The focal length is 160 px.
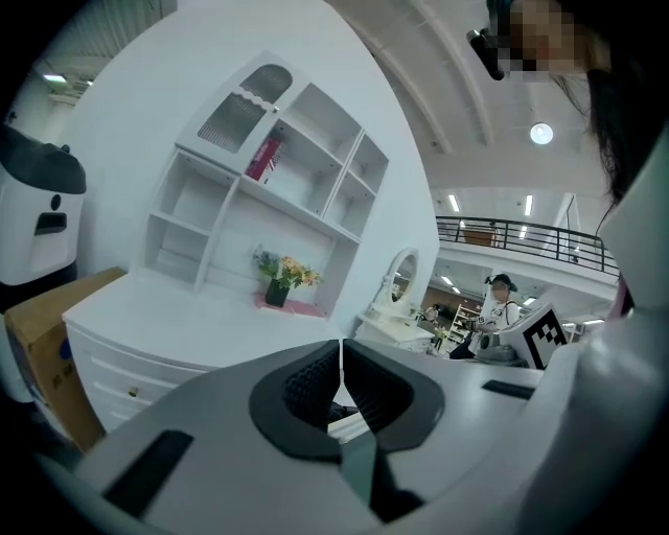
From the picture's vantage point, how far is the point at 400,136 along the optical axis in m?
1.308

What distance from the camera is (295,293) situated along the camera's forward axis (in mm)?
1015

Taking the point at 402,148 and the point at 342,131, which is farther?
the point at 402,148

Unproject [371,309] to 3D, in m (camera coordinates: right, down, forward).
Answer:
(0.337, 0.428, 1.492)

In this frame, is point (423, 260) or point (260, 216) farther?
point (423, 260)

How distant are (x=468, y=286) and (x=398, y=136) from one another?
6182mm

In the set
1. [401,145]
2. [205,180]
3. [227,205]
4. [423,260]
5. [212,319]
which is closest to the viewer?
[212,319]

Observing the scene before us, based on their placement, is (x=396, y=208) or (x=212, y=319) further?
(x=396, y=208)

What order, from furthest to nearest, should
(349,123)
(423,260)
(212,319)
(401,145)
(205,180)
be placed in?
1. (423,260)
2. (401,145)
3. (349,123)
4. (205,180)
5. (212,319)

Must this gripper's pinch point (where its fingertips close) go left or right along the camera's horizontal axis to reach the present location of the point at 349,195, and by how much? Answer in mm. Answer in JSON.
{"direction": "right", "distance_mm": 80}

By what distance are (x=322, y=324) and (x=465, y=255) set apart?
4.509 metres

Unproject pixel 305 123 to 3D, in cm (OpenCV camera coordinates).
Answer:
(-19.7, -89.5, 78.1)

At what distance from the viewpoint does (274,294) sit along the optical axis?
758mm

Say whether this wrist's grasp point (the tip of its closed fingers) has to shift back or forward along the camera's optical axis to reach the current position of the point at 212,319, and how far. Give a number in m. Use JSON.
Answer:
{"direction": "forward", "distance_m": 0.323}

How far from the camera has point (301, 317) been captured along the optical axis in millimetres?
822

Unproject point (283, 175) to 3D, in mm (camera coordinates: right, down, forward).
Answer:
(-307, -526, 810)

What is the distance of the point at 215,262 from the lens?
2.309ft

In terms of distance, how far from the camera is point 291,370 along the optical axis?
67 mm

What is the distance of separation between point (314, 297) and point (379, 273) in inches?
28.93

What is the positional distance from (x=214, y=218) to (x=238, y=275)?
0.324 meters

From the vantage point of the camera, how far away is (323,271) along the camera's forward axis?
1.111 meters

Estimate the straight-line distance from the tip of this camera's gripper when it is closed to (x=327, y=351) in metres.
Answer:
0.026

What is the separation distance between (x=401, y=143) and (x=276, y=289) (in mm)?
1805

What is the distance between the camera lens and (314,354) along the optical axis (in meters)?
0.083

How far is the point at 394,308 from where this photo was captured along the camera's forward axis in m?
1.741

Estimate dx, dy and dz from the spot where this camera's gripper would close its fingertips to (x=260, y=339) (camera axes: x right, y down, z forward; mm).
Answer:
(-262, 190, 358)

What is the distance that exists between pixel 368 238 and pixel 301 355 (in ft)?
4.242
